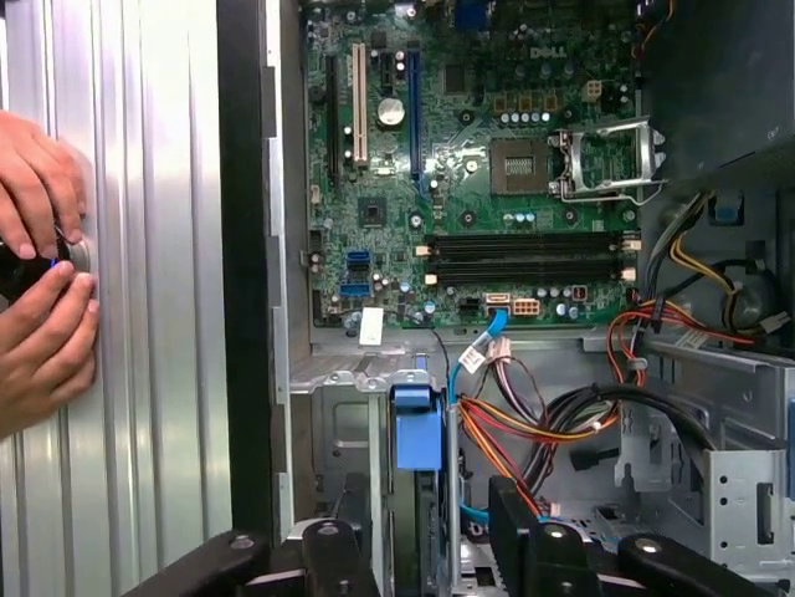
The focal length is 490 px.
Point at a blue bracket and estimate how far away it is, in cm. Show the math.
Position in the image: (417, 409)
Endpoints: (417, 384), (417, 470)
Apparent size = 470 - 384 = 86 px
True size ≈ 4.1 cm
Distance from the camera = focal length · true size / apparent size = 490 · 4.1 / 86 = 23.4 cm
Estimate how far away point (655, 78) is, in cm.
34.3
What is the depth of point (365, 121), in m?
0.356
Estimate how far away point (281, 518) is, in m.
0.224
